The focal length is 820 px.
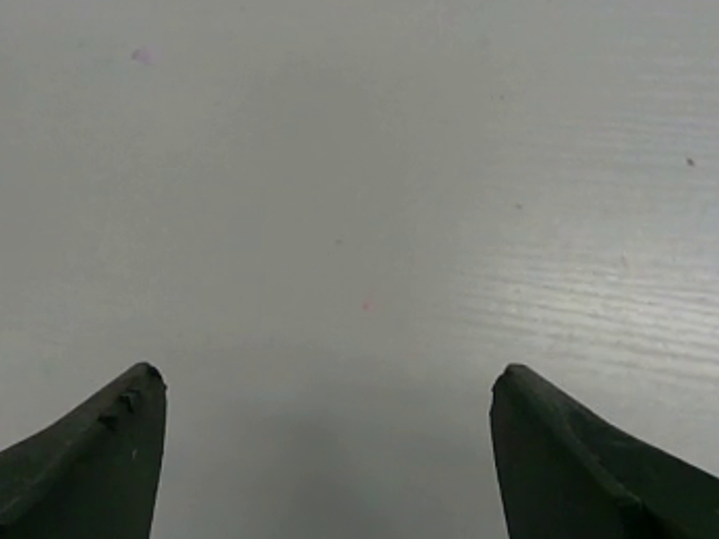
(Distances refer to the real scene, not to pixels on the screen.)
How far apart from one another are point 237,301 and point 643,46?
16.2 centimetres

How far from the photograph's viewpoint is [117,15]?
1.014ft

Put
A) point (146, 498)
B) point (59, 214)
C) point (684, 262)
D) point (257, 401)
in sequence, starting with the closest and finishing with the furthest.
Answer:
point (146, 498), point (684, 262), point (257, 401), point (59, 214)

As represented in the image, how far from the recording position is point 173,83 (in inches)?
11.84

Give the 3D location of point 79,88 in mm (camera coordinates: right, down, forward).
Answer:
(-107, -70, 308)

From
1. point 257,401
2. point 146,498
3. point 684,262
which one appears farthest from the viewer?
point 257,401

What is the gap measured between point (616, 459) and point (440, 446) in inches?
6.77

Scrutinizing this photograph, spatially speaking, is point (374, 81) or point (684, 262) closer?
point (684, 262)

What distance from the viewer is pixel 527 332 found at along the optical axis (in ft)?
0.871

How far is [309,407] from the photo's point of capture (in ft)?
0.905

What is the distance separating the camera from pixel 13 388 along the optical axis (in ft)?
0.975

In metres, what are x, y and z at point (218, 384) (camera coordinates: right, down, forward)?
(-0.049, 0.040, 0.283)

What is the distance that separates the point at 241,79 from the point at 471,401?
0.460ft

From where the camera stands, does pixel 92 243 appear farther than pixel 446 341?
Yes

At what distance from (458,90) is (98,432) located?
20.4 cm

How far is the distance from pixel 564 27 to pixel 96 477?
0.228 m

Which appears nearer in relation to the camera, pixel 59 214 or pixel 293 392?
pixel 293 392

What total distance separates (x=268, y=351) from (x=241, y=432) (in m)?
0.029

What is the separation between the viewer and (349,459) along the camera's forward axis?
0.271 metres

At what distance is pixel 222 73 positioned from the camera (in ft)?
0.976

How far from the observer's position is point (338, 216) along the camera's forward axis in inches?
11.12

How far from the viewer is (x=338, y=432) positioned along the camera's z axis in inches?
10.74

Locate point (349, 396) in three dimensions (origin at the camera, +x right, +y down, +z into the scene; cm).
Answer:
(-0.4, 4.3, 27.4)
